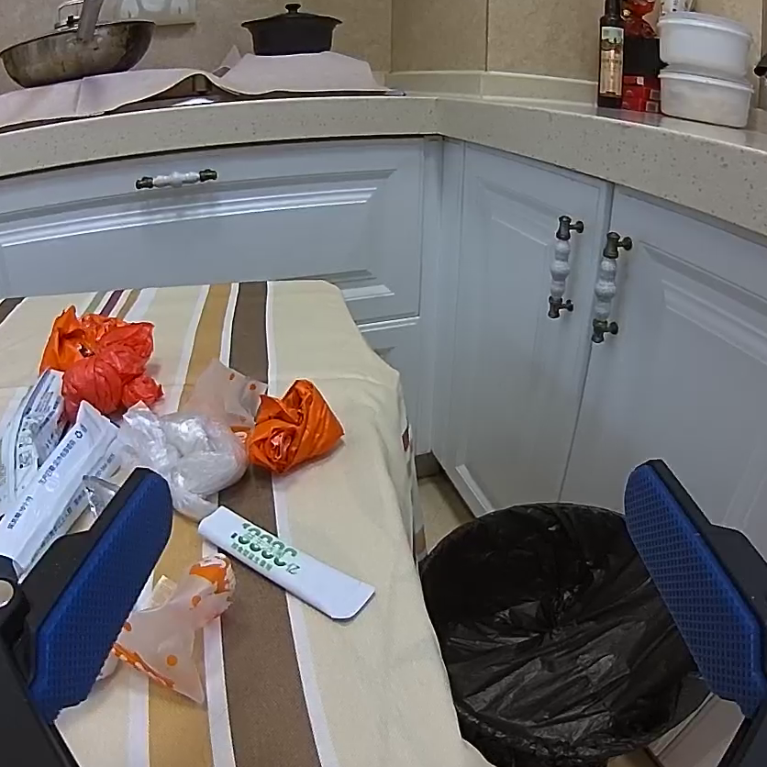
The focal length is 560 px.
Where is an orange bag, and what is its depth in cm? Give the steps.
Location: (294, 427)
Edge pixels: (248, 446), (329, 408)
Apparent size = √((329 − 248)² + (446 − 408)²) = 89 px
Actual size ≈ 5.0 cm
Depth = focal length × actual size / apparent size = 560 × 5.0 / 89 = 31.5 cm
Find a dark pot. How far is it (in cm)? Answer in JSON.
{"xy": [294, 29], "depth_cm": 95.2}
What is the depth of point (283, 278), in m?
0.869
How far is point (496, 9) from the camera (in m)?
0.878
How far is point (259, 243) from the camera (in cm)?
83.3
